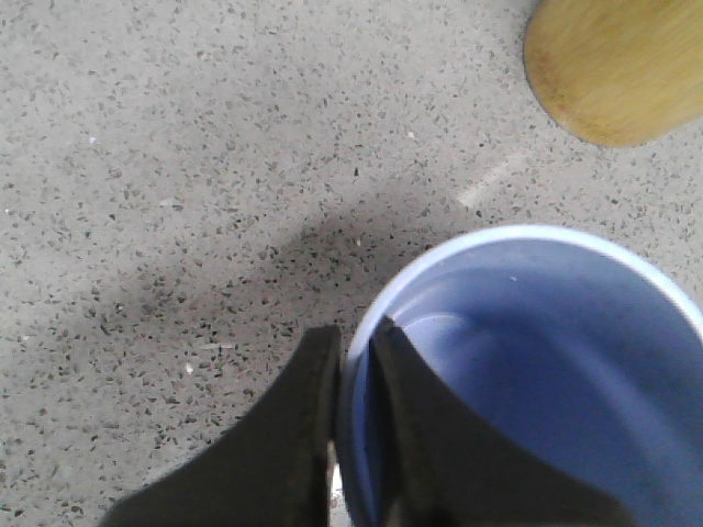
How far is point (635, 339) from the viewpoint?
0.14m

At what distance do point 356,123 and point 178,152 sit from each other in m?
0.07

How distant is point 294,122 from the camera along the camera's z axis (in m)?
0.22

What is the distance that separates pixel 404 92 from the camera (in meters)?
0.23

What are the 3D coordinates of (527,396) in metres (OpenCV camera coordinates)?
(0.056, 0.050, 0.173)

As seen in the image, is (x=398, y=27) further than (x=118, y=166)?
Yes

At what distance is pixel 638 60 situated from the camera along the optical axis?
0.18 meters

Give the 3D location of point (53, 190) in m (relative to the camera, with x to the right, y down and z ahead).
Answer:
(-0.109, -0.018, 0.198)

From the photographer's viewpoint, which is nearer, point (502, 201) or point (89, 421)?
point (89, 421)

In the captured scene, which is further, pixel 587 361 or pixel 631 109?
pixel 631 109

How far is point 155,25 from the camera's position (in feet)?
0.70

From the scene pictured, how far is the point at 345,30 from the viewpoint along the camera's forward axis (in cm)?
22.7

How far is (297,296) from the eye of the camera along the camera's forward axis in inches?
8.08

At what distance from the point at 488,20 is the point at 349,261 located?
0.409ft

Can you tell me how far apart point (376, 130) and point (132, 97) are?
0.314ft

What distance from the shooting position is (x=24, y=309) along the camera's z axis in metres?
0.19

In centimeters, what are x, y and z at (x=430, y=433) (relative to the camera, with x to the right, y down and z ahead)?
(1.1, 2.7, 7.5)

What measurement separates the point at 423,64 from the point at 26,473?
212 millimetres

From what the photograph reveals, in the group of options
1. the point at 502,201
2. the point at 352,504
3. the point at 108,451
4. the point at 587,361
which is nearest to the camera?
the point at 352,504

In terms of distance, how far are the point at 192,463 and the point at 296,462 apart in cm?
1.3

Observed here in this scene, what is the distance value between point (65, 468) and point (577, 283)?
0.570 feet

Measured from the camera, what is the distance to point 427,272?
132 millimetres

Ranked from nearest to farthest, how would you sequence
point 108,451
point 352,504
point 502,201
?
point 352,504
point 108,451
point 502,201
